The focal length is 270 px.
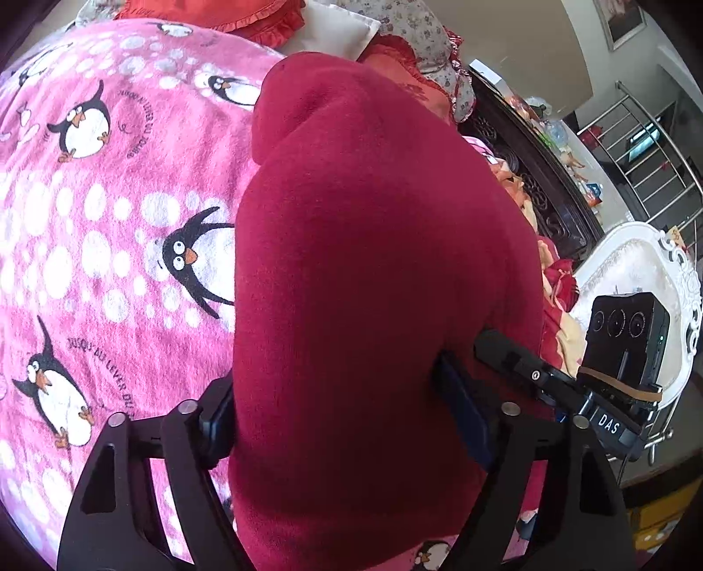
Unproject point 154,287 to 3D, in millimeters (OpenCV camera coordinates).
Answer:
(-88, 0, 101)

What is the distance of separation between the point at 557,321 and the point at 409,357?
16.80 inches

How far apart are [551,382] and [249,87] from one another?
27.6cm

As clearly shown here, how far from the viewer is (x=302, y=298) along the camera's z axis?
0.08m

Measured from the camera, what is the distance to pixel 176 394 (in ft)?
0.33

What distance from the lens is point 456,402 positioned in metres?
0.09

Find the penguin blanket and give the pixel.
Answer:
[110, 229]

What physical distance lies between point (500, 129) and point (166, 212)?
128.4 cm

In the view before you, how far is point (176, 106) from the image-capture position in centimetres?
10.5

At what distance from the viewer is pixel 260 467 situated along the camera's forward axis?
0.241ft

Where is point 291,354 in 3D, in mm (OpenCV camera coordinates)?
(-16, 20, 76)

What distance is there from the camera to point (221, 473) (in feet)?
0.32

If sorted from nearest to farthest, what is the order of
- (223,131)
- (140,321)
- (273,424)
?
1. (273,424)
2. (140,321)
3. (223,131)

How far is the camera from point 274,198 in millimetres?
77

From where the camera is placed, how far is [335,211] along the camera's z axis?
0.258 ft

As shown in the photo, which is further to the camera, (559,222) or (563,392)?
(559,222)

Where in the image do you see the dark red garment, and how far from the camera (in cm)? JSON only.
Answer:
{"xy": [372, 272], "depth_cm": 8.5}

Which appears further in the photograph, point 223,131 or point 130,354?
point 223,131
